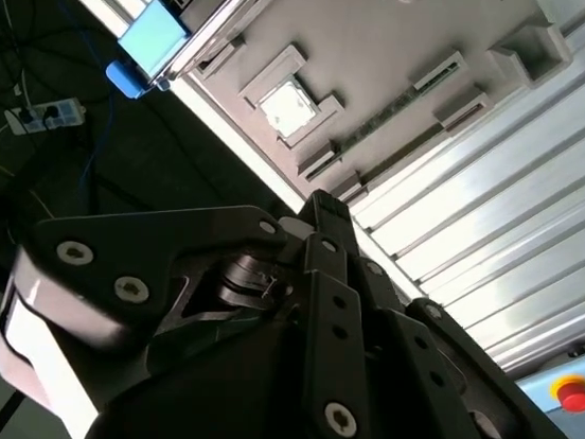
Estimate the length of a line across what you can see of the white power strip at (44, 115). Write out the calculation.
Real span ≈ 7.3 cm
Opposite edges: (43, 104), (47, 130)
Apparent span = sqrt((47 - 43)^2 + (130 - 104)^2) = 26 px
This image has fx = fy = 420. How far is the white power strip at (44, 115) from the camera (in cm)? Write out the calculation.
Distance from the camera = focal length * real span / apparent span = 420 * 7.3 / 26 = 117.9 cm
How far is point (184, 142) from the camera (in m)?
1.234
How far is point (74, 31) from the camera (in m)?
1.099
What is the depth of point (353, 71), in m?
0.318
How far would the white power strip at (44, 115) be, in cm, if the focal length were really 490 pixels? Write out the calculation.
Distance from the camera = focal length * real span / apparent span = 490 * 7.3 / 26 = 137.6 cm
